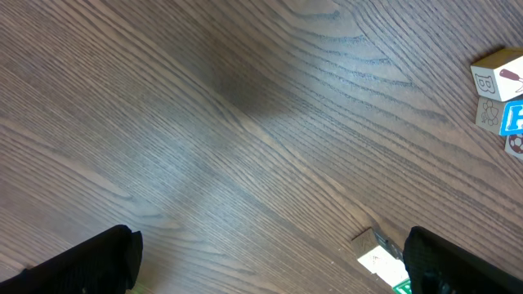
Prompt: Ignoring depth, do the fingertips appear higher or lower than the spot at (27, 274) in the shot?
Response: higher

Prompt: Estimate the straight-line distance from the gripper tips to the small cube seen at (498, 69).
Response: ~236 millimetres

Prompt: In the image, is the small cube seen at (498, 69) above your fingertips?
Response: yes

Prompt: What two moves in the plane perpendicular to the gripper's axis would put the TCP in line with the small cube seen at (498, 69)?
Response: 186 millimetres to the right and 36 millimetres up

